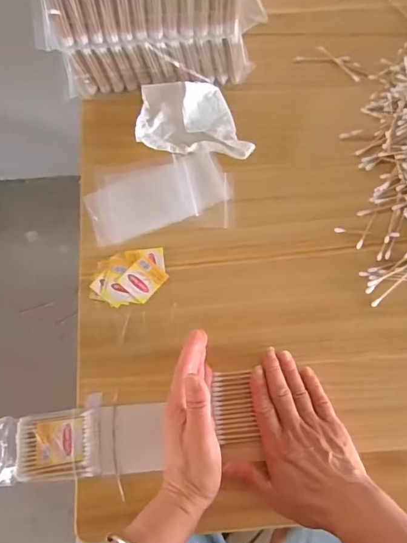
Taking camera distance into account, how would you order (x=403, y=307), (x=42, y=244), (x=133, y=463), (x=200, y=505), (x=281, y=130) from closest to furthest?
(x=200, y=505) → (x=133, y=463) → (x=403, y=307) → (x=281, y=130) → (x=42, y=244)

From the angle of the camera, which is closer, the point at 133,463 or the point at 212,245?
the point at 133,463

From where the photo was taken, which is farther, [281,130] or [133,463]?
[281,130]

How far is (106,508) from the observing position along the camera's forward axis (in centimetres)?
41.8

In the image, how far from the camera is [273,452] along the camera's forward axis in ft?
1.370

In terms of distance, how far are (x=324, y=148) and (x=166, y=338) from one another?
31.9 cm

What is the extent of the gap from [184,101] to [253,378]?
361 mm

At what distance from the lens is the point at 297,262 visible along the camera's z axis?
0.521 m

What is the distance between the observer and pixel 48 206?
1.309 m

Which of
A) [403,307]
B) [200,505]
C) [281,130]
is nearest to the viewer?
[200,505]

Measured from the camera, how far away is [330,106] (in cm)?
61.2

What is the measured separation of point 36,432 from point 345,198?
43.9 centimetres

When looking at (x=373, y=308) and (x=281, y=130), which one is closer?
(x=373, y=308)

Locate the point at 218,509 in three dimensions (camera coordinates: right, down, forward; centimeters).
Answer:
(3.0, 45.4, 81.5)

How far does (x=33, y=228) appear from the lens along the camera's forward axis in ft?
4.291

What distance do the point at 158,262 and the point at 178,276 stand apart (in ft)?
0.095

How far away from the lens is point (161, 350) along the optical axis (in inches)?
18.93

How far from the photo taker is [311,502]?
0.376 metres

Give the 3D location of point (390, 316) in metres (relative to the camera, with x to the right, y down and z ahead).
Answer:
(0.210, 0.051, 0.493)

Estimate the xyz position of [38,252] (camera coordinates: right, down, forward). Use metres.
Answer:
(-0.468, -0.052, 1.277)

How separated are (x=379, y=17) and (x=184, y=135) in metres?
0.352

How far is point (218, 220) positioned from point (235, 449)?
0.847ft

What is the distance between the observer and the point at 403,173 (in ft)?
1.819
